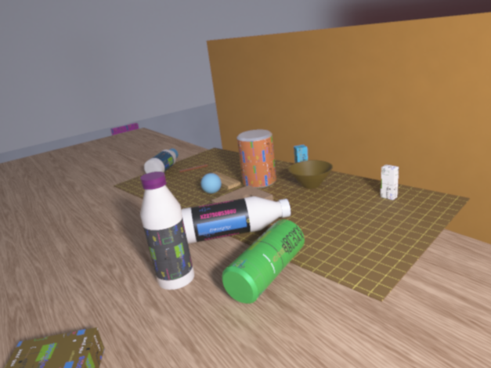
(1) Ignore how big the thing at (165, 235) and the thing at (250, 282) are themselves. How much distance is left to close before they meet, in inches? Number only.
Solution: 2.6
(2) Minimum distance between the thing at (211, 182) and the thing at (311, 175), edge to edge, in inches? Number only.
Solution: 5.7
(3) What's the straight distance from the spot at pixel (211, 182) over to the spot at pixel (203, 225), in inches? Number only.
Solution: 7.8
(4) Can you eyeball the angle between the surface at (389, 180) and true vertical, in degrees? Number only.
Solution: 0
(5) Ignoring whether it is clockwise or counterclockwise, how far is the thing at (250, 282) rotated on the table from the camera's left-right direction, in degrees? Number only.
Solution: 56
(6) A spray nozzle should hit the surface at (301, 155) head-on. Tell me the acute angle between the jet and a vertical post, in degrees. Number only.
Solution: 89
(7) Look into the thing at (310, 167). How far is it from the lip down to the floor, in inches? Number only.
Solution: 1.5
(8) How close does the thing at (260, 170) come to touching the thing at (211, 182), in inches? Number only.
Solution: 1.9
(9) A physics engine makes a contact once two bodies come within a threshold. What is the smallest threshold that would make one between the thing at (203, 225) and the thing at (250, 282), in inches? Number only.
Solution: 1.5
